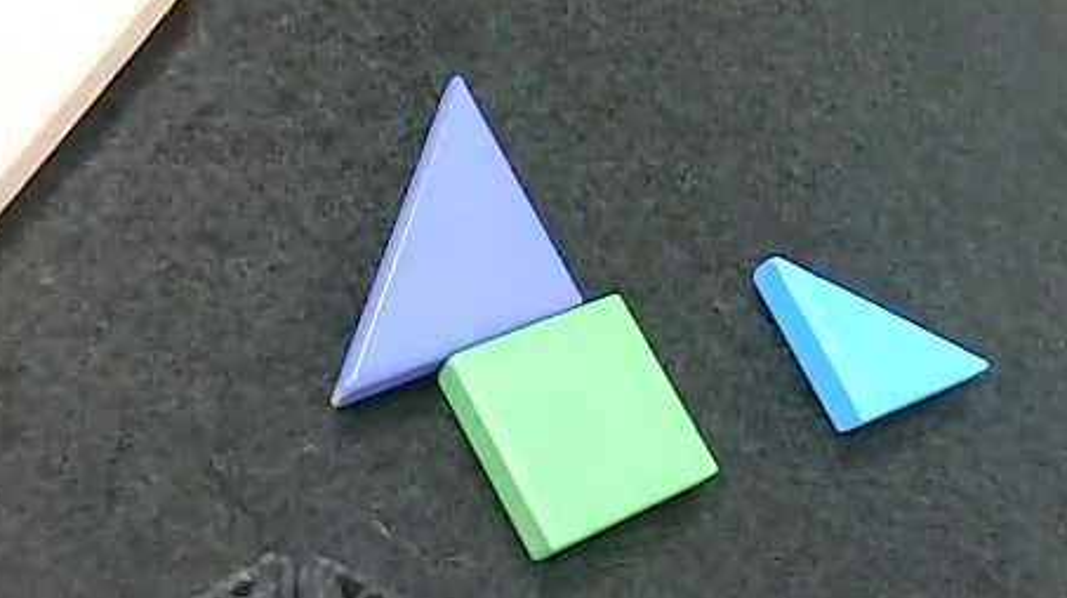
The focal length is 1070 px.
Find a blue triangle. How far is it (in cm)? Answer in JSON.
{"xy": [858, 347], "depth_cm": 19.6}
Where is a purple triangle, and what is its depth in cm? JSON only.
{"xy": [467, 255], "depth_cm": 18.1}
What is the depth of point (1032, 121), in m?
0.237
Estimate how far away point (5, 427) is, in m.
0.158
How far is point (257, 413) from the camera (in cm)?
16.9
